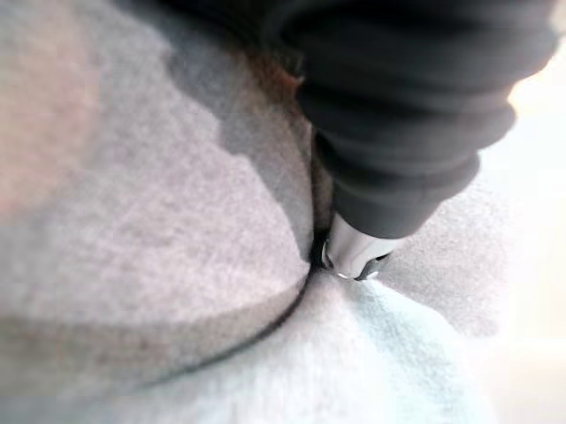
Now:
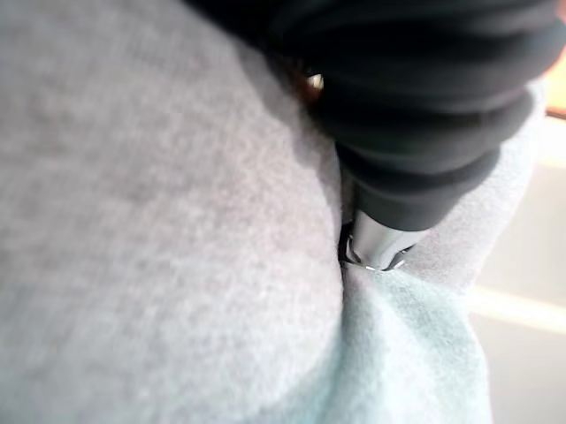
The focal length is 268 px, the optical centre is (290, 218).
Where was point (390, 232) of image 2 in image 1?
moved
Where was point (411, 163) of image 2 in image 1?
on the gripper
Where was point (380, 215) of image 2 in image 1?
on the gripper
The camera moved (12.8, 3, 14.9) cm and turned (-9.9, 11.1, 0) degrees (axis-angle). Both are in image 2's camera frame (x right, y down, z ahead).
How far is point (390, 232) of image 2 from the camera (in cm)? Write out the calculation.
Same point in image 1: it moved, so can't triangulate
Estimated depth ≈ 7.9 cm
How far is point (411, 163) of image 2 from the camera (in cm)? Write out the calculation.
Same point in image 1: it moves with the camera, so can't triangulate
Estimated depth ≈ 6.6 cm
